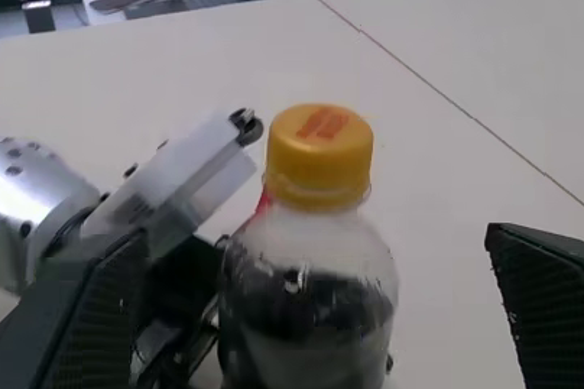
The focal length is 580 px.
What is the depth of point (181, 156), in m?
0.202
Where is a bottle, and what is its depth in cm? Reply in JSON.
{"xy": [307, 282], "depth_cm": 17.2}
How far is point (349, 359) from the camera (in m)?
0.183
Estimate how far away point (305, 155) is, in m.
0.154
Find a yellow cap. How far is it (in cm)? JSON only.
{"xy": [320, 143], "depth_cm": 15.5}
